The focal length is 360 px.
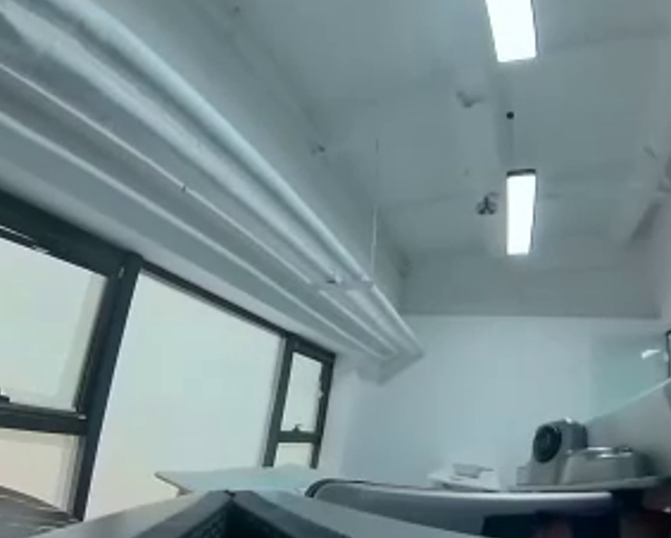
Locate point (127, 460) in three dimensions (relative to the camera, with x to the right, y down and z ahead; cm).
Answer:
(-105.2, 101.8, 150.0)

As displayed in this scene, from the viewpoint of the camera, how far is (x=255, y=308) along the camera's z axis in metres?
2.398

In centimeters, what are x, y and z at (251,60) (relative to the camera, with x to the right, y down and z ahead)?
(-45.4, -130.6, 207.2)

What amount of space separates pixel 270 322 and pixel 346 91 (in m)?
1.804

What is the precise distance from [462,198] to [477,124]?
3.242 ft

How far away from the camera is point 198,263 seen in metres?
1.696

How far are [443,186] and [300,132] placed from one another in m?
1.535

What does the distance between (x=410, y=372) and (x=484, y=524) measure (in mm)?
4462

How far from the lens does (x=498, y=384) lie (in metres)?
3.915

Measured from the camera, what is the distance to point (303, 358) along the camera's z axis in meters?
3.341

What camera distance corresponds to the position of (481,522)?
0.096m

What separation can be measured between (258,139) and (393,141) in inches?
51.24

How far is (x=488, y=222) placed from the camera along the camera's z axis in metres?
3.942

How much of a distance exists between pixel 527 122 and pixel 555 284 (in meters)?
2.184

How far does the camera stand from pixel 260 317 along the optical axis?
2.681 m

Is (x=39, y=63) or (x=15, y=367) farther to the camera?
(x=15, y=367)

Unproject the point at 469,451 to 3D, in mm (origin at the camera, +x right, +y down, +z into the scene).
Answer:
(1535, 1889, 3672)

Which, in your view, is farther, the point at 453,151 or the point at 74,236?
the point at 453,151

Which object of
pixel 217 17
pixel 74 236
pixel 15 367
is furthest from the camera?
pixel 217 17

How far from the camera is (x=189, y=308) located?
6.770ft

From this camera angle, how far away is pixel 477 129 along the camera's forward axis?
277.1 cm

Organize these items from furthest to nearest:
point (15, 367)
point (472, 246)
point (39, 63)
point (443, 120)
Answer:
point (472, 246), point (443, 120), point (15, 367), point (39, 63)

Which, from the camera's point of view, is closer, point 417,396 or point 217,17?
point 217,17
